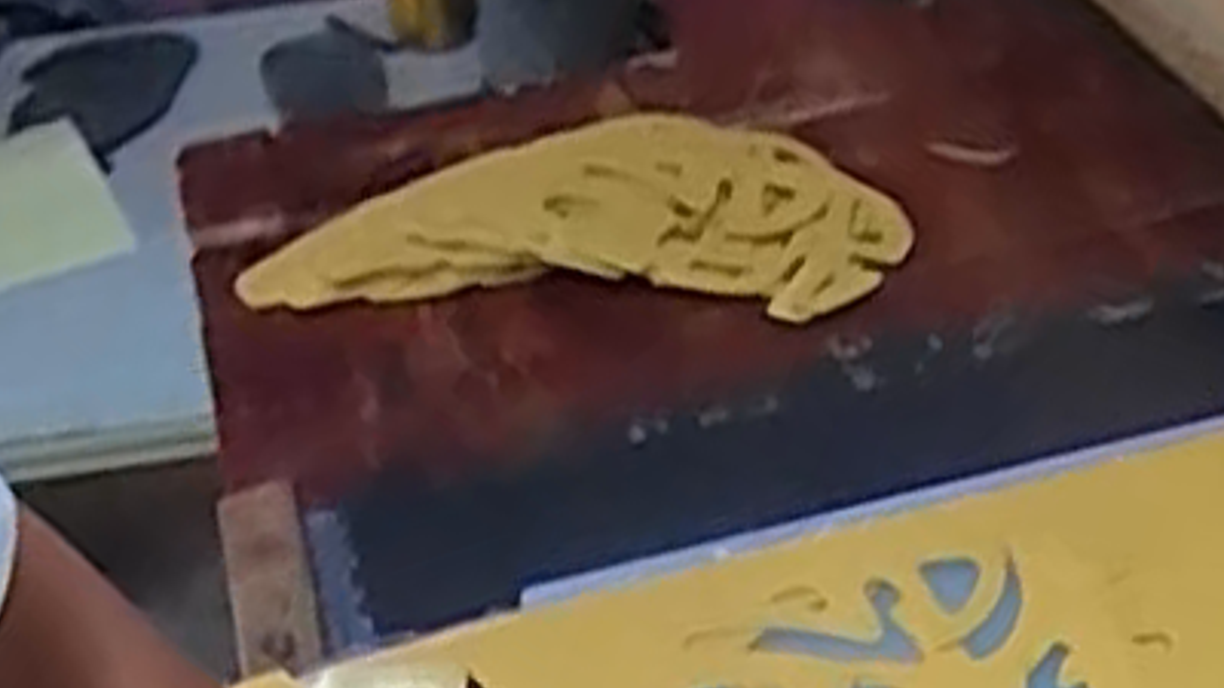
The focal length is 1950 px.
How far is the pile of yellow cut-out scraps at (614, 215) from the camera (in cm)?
102.7
